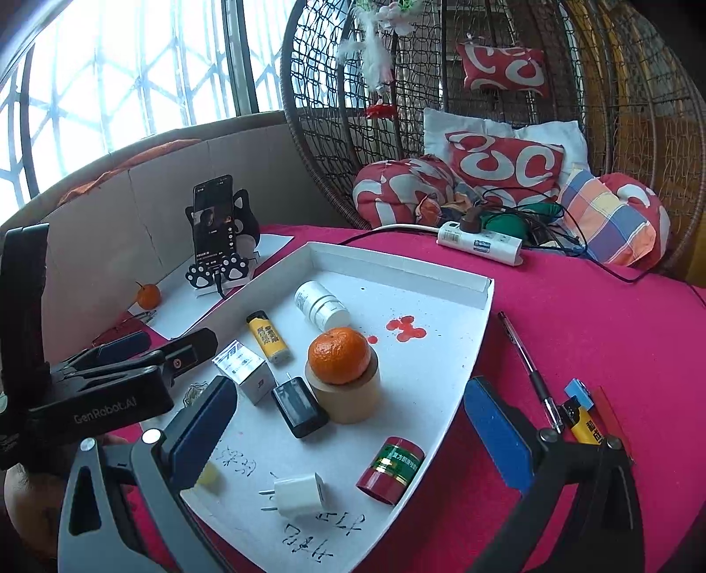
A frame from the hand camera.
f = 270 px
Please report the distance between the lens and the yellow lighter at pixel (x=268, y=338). approximately 26.2 cm
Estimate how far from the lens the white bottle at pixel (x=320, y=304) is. approximately 26.2 cm
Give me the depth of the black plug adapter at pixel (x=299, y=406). approximately 18.8 cm
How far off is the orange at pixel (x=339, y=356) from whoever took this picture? approximately 16.2 cm
